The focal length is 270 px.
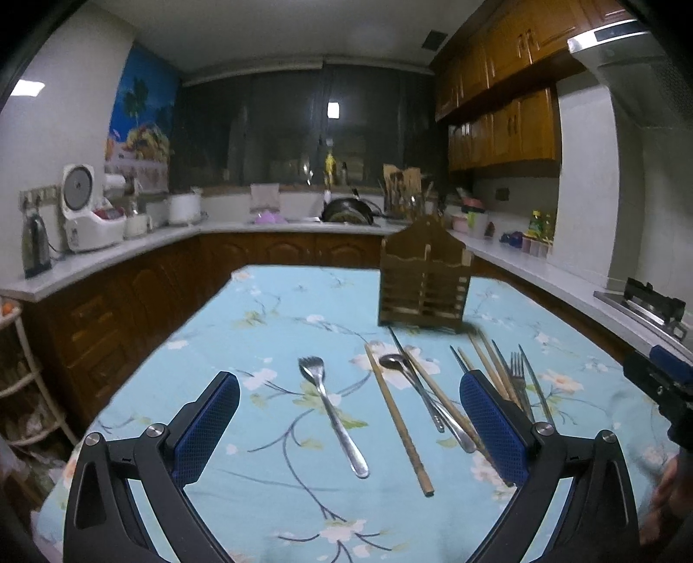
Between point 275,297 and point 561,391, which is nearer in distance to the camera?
point 561,391

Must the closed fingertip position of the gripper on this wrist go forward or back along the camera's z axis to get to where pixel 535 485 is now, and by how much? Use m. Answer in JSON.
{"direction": "back", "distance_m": 0.090}

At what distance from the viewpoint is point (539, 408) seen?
0.248 metres

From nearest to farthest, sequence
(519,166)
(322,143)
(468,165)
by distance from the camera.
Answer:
(519,166)
(468,165)
(322,143)

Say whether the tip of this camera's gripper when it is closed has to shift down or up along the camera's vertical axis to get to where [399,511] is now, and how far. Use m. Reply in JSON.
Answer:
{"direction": "down", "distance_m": 0.129}

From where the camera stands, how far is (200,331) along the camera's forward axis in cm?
38.7

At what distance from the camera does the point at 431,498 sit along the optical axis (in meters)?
0.166

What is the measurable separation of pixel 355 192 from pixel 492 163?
894 mm

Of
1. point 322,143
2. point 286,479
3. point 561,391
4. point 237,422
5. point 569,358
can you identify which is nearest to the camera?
point 286,479

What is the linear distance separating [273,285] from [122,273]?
0.717 m

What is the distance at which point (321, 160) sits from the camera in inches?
73.92

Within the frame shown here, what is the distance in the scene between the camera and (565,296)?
20.89 inches

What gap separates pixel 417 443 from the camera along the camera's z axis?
225 millimetres

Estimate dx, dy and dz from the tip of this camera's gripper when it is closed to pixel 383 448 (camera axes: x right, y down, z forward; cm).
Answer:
(3.2, 10.3, 8.8)

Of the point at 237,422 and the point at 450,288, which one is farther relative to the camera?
the point at 450,288

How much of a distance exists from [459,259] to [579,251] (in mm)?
798

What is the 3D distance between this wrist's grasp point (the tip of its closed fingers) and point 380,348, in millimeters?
261

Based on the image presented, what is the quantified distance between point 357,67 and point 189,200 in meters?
1.648

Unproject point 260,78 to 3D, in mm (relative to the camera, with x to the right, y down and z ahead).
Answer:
(-706, -1747, 1561)

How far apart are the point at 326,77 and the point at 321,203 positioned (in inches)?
43.05

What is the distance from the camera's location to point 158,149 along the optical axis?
4.693 ft

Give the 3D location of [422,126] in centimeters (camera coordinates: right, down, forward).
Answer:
(60.3, -139.0, 184.3)

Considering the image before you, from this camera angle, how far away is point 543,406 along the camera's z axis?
0.249 metres

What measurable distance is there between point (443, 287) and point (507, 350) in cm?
14.9

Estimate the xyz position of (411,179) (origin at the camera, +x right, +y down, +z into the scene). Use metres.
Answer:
(0.441, -0.829, 1.751)

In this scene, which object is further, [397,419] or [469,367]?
[469,367]

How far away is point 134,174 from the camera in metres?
1.232
